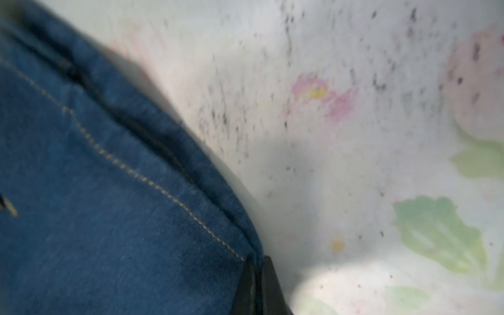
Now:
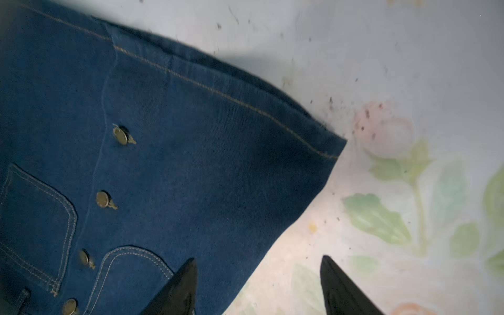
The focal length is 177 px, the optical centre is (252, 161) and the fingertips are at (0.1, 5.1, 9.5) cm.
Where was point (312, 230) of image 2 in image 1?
[337, 249]
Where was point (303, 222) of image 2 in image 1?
[325, 238]
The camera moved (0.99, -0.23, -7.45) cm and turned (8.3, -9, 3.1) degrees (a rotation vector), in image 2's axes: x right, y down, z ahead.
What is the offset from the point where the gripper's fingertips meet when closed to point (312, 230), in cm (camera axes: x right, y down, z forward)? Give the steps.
Match in image 1: (337, 249)
Lens distortion: small
With the camera's turn undone = (337, 249) rotated by (-8.3, 9, -3.1) degrees = (391, 289)
Disparity in x = 391 - 312 = 79 px
Pixels from centre = 391 - 252 = 139 px
Depth = (focal length * move right - pixels from centre * move ahead) / disparity = (177 * 0.99 - 139 * (-7.45)) / 79 = (175.23 - (-1035.55)) / 79 = 1210.78 / 79 = 15.3 cm
Right of the camera ≈ 5.2 cm
Down from the camera ≈ 5.6 cm
From the fingertips = (right, down, depth) - fingertips = (5.2, 5.6, 15.3) - (0.1, 5.1, 9.5) = (5.1, 0.5, 5.8) cm
Between the fingers? no
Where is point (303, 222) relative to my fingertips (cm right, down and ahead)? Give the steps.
Match in image 1: (325, 238)
Lens distortion: small
With the camera's turn undone = (325, 238) rotated by (-8.3, 9, -3.1) degrees = (374, 274)
Disparity in x = 374 - 303 = 71 px
Pixels from centre = 374 - 252 = 122 px
Depth = (focal length * move right - pixels from centre * move ahead) / disparity = (177 * 0.99 - 122 * (-7.45)) / 71 = (175.23 - (-908.9)) / 71 = 1084.13 / 71 = 15.3 cm
Right of the camera ≈ 4.4 cm
Down from the camera ≈ 4.9 cm
From the fingertips = (right, down, depth) - fingertips = (4.4, 4.9, 15.3) - (0.1, 5.1, 9.5) = (4.3, -0.2, 5.8) cm
Between the fingers? no
